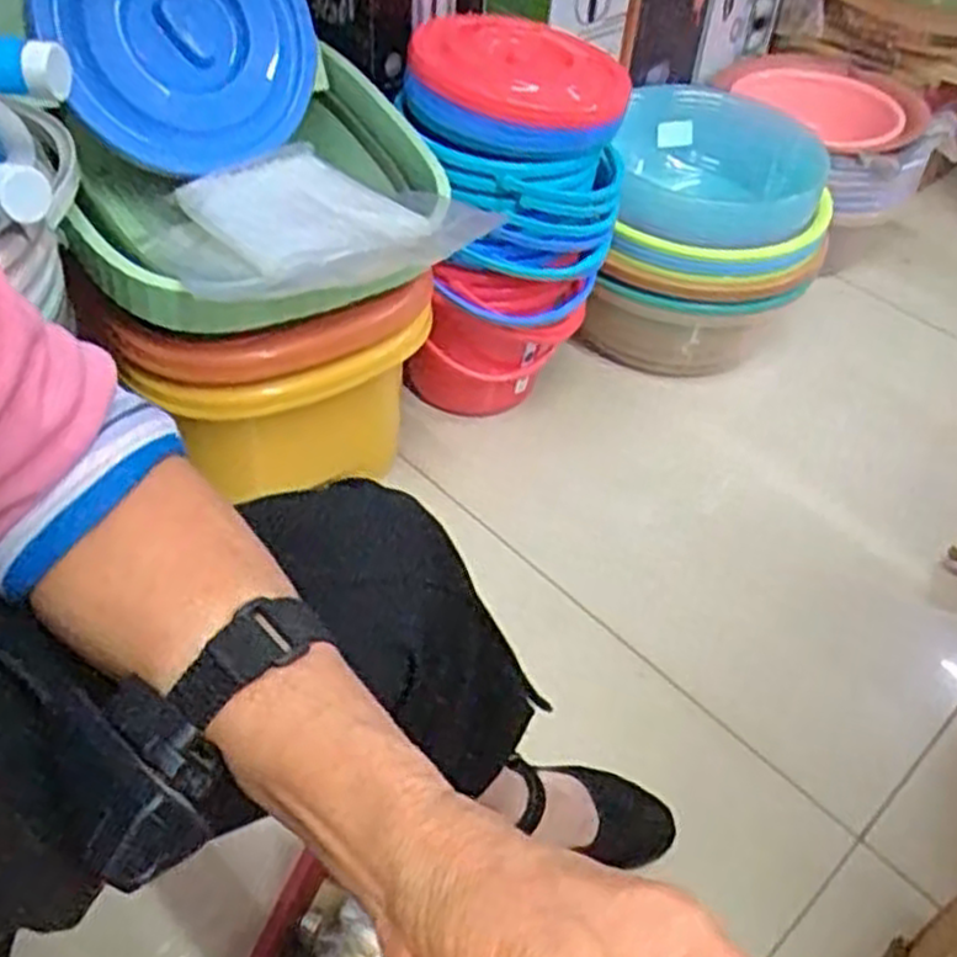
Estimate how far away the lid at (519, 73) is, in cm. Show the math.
Endpoints: (408, 43), (628, 103)
Actual size ~ 23.4 cm
Size in the image = sqrt((628 - 408)**2 + (103 - 43)**2) = 228 px
Focal length ~ 910 px
Distance = focal length * actual size / size in the image = 910 * 23.4 / 228 = 93.4 cm
